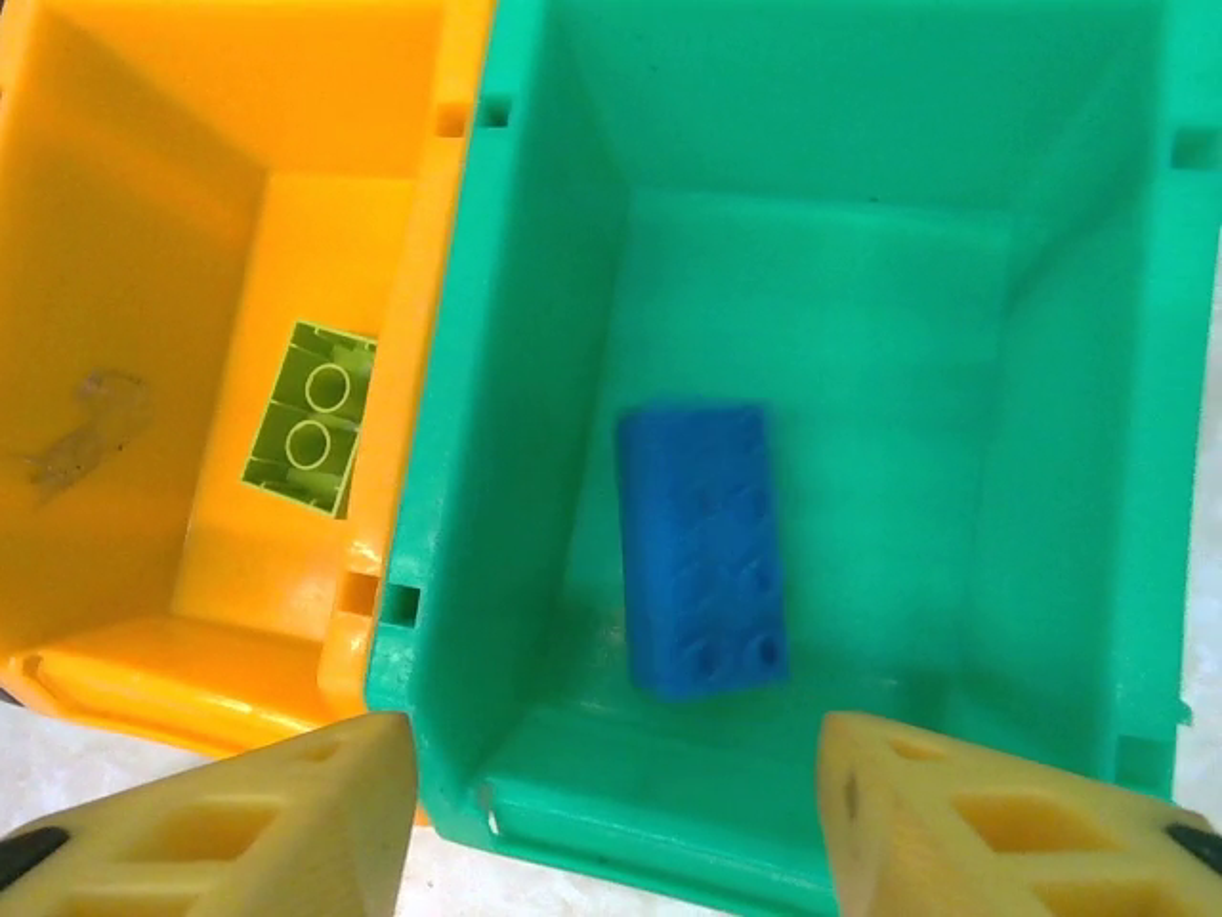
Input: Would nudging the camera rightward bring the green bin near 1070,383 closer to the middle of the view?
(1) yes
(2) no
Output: (1)
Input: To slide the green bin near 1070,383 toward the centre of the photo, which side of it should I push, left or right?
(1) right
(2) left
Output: (1)
